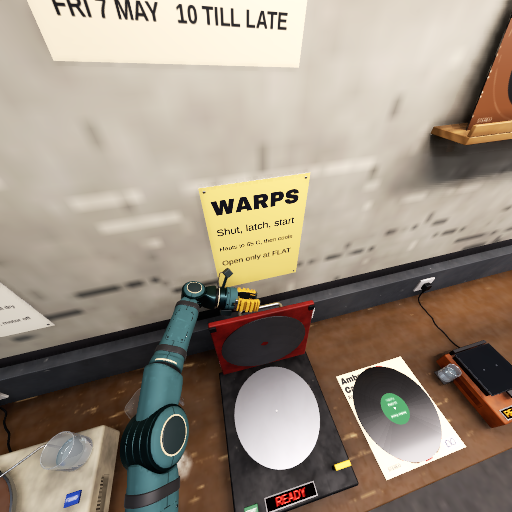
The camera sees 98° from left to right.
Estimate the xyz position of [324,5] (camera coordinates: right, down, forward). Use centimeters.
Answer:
(12.1, -44.1, 38.9)

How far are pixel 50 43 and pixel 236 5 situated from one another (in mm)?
296

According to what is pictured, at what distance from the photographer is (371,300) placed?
110.6cm

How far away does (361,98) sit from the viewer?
0.51 m

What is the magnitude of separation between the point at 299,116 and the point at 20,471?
4.059ft

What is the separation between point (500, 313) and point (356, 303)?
2.445 ft

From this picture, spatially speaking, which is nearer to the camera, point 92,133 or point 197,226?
point 92,133

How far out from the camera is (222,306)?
0.67 meters

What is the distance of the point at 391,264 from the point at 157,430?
1059 mm

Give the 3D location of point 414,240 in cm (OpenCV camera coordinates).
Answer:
(67.7, -6.6, 94.5)

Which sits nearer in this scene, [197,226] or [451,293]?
[197,226]

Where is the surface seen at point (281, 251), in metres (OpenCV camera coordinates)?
(0.089, -0.016, 0.774)

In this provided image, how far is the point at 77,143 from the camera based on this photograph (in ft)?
1.41

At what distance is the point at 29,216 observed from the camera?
494mm

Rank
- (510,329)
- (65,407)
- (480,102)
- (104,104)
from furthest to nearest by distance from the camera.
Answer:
1. (510,329)
2. (65,407)
3. (480,102)
4. (104,104)

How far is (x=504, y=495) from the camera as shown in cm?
124.8

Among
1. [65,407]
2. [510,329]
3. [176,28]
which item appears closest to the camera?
[176,28]

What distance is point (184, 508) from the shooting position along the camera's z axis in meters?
0.67

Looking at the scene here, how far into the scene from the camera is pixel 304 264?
86.1 cm

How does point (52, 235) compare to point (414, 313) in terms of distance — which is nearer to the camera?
point (52, 235)

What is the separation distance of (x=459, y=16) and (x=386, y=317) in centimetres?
106.9

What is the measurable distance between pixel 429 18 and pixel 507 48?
0.693 feet

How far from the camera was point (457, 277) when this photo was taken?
118.8 centimetres
